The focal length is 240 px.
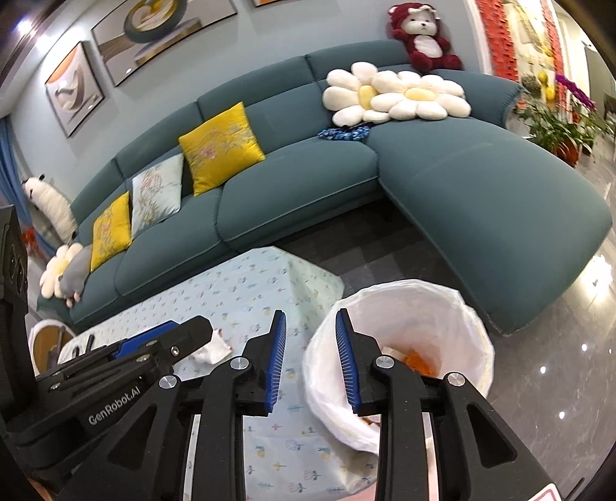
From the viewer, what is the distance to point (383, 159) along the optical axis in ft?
2.720

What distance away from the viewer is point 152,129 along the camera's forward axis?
1.126 meters

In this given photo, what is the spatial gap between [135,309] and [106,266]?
82.9cm

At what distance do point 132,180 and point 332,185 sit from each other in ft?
4.223

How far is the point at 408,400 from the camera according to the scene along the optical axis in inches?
2.32

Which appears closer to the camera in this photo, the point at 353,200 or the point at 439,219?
the point at 439,219

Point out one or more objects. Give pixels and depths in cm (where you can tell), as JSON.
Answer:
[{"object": "bin", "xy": [404, 293], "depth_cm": 35.2}, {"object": "tissue", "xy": [212, 349]}]

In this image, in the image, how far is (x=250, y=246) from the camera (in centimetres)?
96.6

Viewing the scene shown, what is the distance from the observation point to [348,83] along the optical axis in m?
1.060

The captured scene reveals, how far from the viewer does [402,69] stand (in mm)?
1088

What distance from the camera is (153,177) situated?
108.4cm

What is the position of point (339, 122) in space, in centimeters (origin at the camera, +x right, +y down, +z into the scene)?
(16.0, -72.3, 111.6)

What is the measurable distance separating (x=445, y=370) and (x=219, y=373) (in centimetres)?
42.1

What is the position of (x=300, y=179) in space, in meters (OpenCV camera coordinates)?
(-0.034, -0.308, 0.886)

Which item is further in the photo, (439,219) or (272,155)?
(272,155)

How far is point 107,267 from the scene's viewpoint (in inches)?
40.71

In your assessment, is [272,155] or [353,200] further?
[272,155]

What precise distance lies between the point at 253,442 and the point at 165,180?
4.220ft
